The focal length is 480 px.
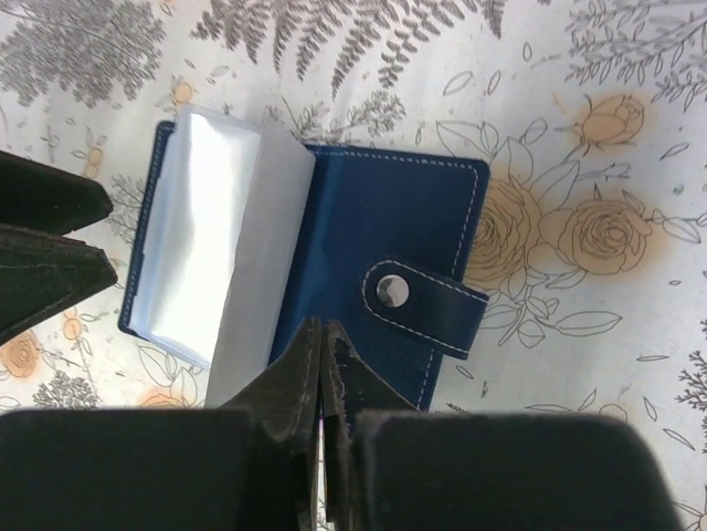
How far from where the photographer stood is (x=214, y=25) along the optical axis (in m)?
0.221

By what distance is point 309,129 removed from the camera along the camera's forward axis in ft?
0.672

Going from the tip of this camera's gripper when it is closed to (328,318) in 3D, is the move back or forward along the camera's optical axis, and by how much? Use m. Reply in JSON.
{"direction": "forward", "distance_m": 0.046}

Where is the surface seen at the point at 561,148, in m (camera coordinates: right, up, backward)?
(0.074, 0.042, -0.175)

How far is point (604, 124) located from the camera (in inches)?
6.73

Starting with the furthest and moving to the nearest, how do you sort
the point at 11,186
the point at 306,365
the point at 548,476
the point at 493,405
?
the point at 493,405 → the point at 11,186 → the point at 306,365 → the point at 548,476

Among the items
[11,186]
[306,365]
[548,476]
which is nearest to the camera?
[548,476]

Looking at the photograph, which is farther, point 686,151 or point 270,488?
point 686,151

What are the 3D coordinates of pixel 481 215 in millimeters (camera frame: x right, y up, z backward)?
(47, 19, -182)

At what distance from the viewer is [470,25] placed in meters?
0.186

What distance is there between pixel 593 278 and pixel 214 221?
135 millimetres

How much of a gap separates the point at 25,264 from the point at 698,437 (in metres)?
0.210

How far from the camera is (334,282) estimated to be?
0.196 meters

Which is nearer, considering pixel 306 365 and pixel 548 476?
pixel 548 476

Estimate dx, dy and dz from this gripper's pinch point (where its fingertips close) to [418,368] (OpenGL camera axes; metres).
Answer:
(0.034, -0.019, -0.035)

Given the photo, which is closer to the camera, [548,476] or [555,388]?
[548,476]

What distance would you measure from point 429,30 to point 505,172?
0.212 ft

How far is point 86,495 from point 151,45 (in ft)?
0.828

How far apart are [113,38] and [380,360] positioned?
212 millimetres

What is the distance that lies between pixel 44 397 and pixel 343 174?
0.203 m

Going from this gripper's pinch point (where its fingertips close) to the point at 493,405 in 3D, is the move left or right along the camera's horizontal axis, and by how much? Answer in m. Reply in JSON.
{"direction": "right", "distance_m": 0.061}

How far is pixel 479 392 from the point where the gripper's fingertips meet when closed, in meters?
0.070

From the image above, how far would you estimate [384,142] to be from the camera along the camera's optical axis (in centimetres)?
19.5

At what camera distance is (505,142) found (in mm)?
181

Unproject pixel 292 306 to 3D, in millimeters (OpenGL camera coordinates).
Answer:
(-26, -18, -201)

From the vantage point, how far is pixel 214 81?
22.0 cm

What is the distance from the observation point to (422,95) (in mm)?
191
